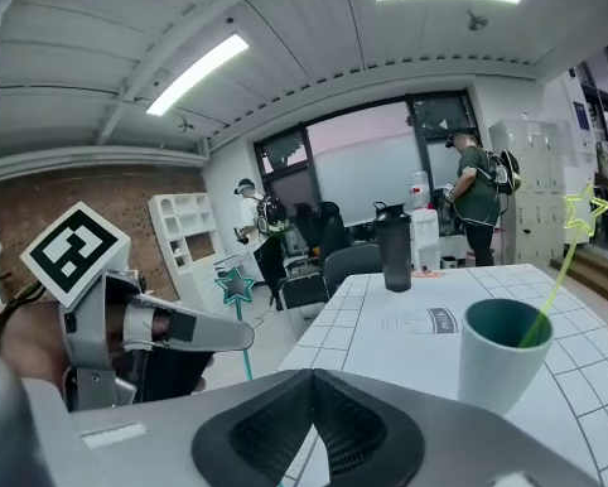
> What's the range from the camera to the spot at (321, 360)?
The estimated depth of the spot at (321, 360) from the camera is 0.27 m.
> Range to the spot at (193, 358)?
The spot at (193, 358) is at a depth of 0.13 m.
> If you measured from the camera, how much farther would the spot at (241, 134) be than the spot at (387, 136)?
The extra depth of the spot at (241, 134) over the spot at (387, 136) is 0.40 m.
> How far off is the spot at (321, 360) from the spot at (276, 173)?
The vector from the spot at (276, 173) to the spot at (321, 360) has a length of 3.31 m.
